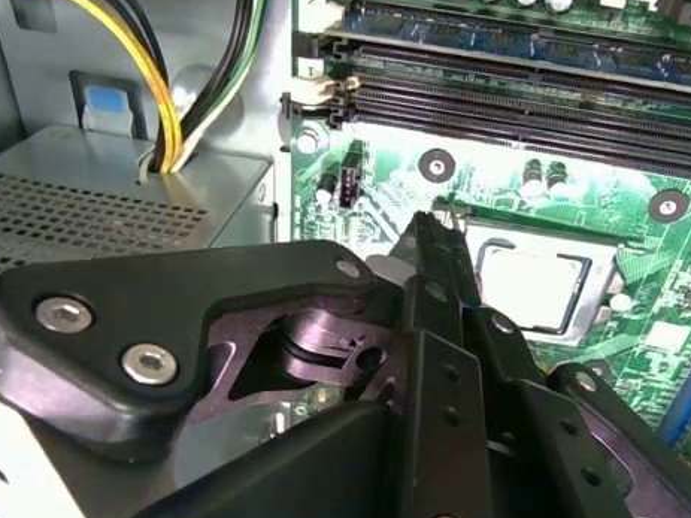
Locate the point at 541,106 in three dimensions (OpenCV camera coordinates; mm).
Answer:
(57, -45, 172)

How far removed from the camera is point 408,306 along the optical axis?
0.377 feet

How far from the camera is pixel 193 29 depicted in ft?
0.655

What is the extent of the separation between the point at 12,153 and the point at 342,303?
156 mm

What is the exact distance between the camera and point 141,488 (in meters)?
0.067

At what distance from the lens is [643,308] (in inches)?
8.13

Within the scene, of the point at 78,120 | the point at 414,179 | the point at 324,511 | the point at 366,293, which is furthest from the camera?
the point at 78,120

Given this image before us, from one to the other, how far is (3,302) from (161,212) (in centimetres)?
11.7

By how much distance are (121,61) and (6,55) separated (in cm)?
4.4

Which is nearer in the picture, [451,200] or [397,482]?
[397,482]

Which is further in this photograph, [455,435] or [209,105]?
[209,105]

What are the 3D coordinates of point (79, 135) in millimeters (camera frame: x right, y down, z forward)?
(-97, -45, 225)

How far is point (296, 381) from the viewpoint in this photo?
0.376 ft

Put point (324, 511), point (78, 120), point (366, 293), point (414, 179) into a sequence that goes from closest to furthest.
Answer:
point (324, 511)
point (366, 293)
point (414, 179)
point (78, 120)

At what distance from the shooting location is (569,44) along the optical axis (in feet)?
0.493

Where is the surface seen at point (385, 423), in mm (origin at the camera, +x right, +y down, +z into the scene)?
(6, 24, 86)

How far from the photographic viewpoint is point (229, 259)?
0.330ft

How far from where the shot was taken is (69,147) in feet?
0.709

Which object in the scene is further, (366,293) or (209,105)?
(209,105)

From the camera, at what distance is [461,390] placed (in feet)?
0.293

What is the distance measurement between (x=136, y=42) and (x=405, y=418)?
0.405 ft

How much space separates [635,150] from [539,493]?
0.127 meters
